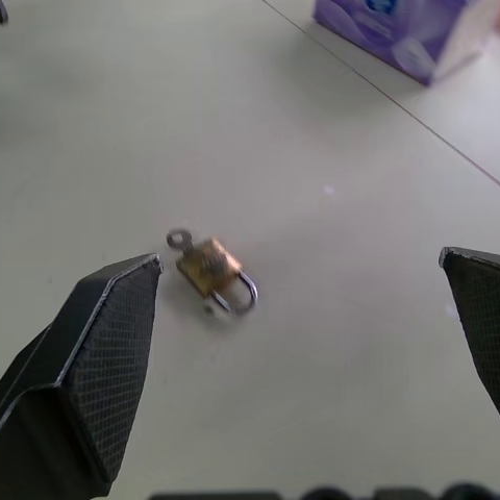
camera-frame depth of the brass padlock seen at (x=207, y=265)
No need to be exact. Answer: I'd estimate 19 cm.
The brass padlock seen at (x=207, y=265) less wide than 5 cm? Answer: Yes.
